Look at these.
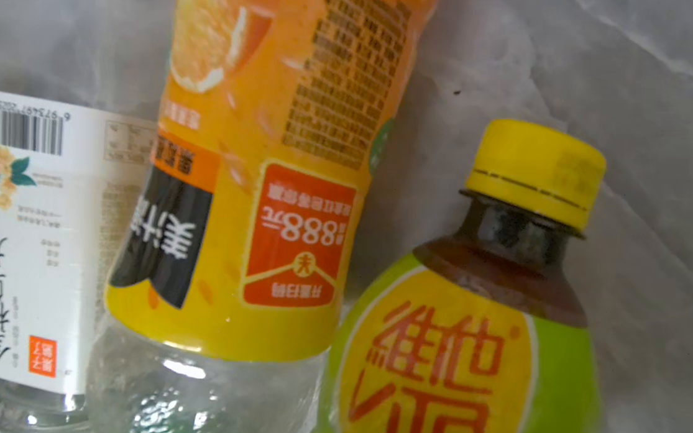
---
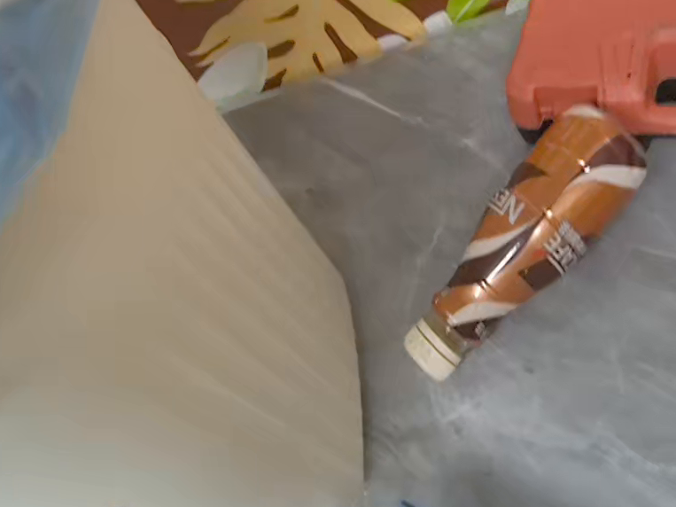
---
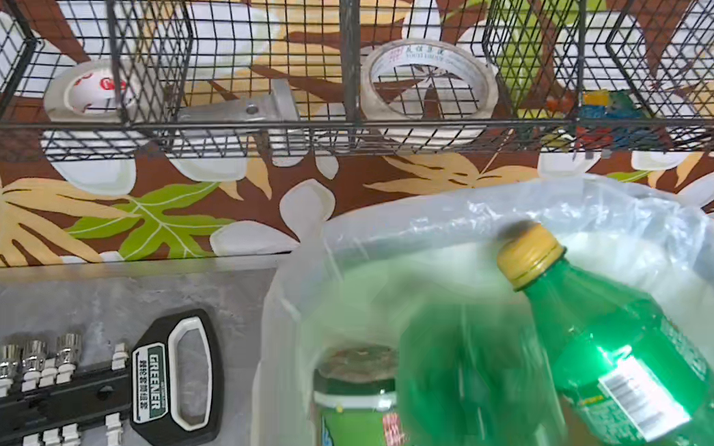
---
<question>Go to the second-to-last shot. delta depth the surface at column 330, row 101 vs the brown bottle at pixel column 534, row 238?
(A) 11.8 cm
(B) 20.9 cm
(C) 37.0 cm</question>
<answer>B</answer>
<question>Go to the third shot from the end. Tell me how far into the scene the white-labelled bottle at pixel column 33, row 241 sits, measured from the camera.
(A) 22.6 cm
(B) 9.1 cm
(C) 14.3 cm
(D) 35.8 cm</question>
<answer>C</answer>
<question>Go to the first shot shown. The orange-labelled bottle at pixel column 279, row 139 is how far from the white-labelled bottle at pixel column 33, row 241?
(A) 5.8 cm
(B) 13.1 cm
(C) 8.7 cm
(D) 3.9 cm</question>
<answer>C</answer>
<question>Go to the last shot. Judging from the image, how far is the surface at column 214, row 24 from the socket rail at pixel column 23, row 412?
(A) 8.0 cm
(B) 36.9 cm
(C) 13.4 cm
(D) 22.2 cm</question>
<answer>B</answer>
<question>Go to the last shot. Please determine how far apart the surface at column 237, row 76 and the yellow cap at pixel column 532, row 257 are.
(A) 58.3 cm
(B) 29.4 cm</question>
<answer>B</answer>
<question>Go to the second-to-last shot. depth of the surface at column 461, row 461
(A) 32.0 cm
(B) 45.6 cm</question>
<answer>A</answer>
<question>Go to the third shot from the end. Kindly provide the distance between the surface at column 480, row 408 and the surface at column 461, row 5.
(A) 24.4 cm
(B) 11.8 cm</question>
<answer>B</answer>
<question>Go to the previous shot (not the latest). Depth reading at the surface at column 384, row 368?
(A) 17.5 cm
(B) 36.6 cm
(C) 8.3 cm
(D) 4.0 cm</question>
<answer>B</answer>
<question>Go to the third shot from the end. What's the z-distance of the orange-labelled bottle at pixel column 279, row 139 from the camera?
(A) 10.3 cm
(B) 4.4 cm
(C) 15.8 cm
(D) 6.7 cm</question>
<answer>A</answer>
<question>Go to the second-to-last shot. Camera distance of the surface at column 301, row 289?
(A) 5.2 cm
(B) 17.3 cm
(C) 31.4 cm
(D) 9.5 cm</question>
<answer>C</answer>
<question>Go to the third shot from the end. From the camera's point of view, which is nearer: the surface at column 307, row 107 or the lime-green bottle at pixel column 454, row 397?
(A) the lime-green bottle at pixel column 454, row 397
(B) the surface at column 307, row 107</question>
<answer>A</answer>
